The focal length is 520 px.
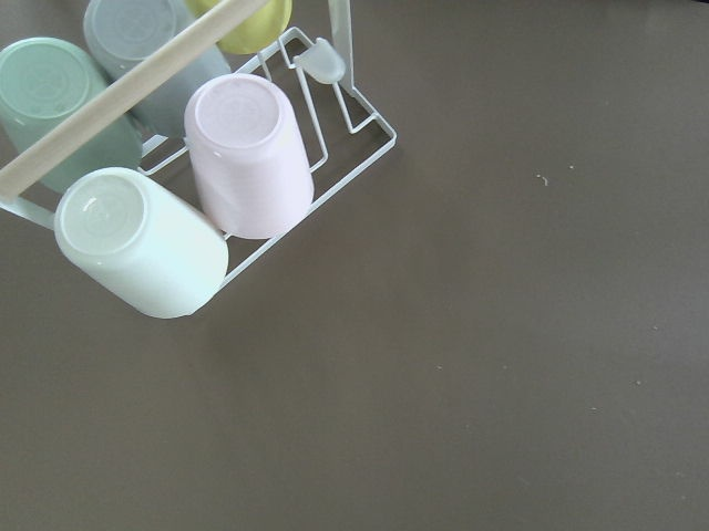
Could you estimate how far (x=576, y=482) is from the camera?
39.3 cm

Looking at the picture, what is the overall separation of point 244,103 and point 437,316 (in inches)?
8.87

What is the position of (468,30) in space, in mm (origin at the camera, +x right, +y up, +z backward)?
(98, 206, -446)

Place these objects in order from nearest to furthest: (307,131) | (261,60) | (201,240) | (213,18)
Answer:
(213,18), (201,240), (261,60), (307,131)

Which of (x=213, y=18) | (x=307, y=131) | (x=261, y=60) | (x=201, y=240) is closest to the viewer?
(x=213, y=18)

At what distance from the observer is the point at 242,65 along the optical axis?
435 millimetres

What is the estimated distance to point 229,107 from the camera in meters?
0.268

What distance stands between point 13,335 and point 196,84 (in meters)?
0.262

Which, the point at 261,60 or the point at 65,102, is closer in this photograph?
the point at 65,102

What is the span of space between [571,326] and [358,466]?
200 millimetres

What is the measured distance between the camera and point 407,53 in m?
0.443

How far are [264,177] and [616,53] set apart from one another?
0.348 metres

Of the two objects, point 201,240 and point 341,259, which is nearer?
point 201,240

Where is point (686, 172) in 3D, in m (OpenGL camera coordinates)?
(0.276, 0.080, -0.428)

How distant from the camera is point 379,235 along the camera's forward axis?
0.420 m

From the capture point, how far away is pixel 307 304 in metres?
0.412

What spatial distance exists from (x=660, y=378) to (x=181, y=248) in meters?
0.370

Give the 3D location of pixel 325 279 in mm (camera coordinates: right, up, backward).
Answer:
(-24, -9, -415)

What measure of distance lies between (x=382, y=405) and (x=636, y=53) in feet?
1.211

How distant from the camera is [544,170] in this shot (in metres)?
0.428

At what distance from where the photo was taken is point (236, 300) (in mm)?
412

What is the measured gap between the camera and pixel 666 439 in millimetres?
398

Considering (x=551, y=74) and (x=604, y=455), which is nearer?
(x=604, y=455)
